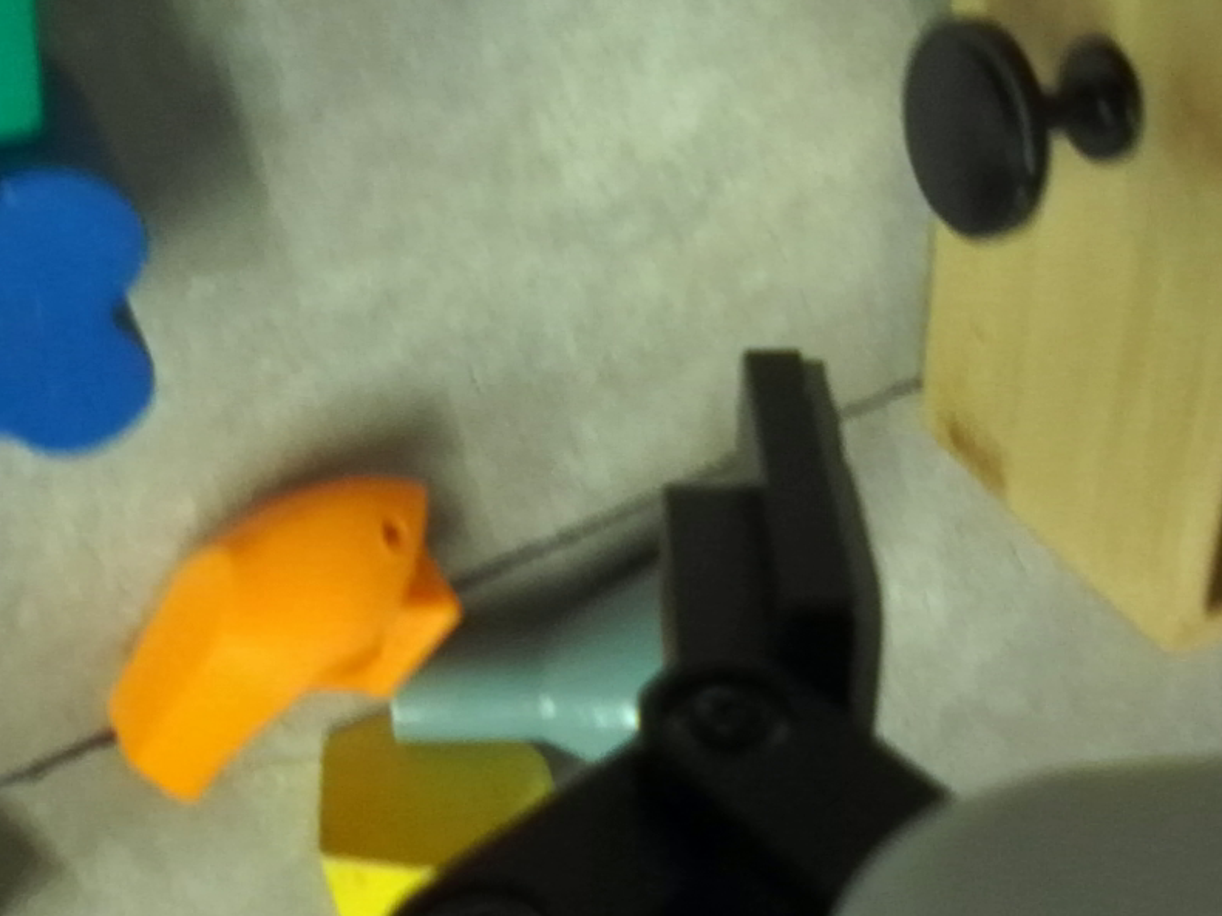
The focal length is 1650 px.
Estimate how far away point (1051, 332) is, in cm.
25.6
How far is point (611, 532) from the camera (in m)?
0.296
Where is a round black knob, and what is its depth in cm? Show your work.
Position in the image: (978, 113)
Endpoints: (906, 129), (1140, 129)
Span in pixels = 1140 - 906 = 234 px
Physical span ≈ 3.2 cm
Depth = focal length × physical span / span in pixels = 1650 × 3.2 / 234 = 22.6 cm
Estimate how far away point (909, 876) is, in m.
0.078
